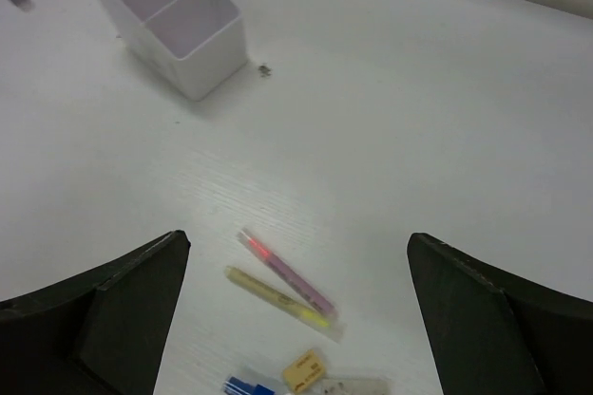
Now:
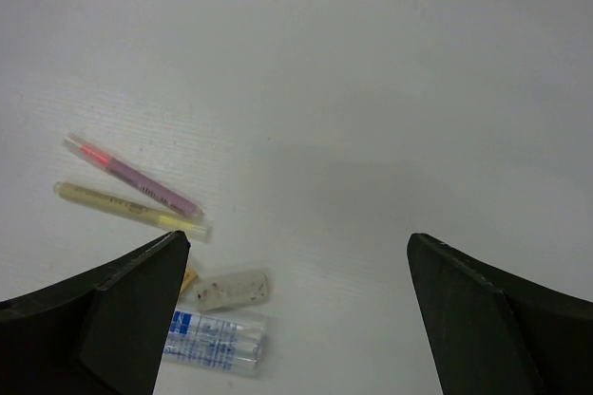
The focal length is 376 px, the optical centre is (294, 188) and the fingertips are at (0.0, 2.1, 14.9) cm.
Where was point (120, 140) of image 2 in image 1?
[279, 238]
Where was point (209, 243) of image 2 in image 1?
[339, 343]
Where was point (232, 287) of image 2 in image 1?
[356, 390]
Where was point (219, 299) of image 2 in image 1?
out of view
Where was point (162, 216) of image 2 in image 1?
[305, 311]
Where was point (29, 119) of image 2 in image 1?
[216, 211]
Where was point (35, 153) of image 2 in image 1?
[215, 239]
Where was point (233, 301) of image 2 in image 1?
out of view
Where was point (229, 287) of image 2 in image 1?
[353, 389]
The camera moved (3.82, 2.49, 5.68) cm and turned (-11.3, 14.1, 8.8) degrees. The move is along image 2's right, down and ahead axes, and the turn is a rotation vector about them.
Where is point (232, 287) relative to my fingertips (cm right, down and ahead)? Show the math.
Same point in image 1: (356, 390)
Lens distortion: small
Without the rotation = (356, 390) rotated by (11.3, -14.1, -8.8) degrees = (284, 296)
Shift in x = 284 - 232 = 52 px
Pixels from centre = 284 - 294 = -10 px
Depth = (focal length * move right - pixels from centre * move ahead) / shift = (376 * 3.82 - (-10) * 5.68) / 52 = (1436.32 - (-56.8)) / 52 = 1493.12 / 52 = 28.7 cm
Right of the camera = (x - centre x) * depth / focal length = (232 - 294) * 28.7 / 376 = -4.7 cm
Down from the camera = (y - centre y) * depth / focal length = (287 - 188) * 28.7 / 376 = 7.6 cm
Offset = (right, down, depth) - fingertips = (-4.7, 7.6, 28.7) - (0.0, 2.1, 14.9) = (-4.7, 5.5, 13.8) cm
Would closing now pinch that exact spot? no
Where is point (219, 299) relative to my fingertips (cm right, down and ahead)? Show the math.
Same point in image 1: out of view, so can't triangulate
Depth by eye: about 27.5 cm
Right of the camera = (x - centre x) * depth / focal length = (219 - 294) * 27.5 / 376 = -5.5 cm
Down from the camera = (y - centre y) * depth / focal length = (299 - 188) * 27.5 / 376 = 8.1 cm
Offset = (right, down, depth) - fingertips = (-5.5, 8.1, 27.5) - (0.0, 2.1, 14.9) = (-5.5, 6.0, 12.6) cm
Would closing now pinch that exact spot? no
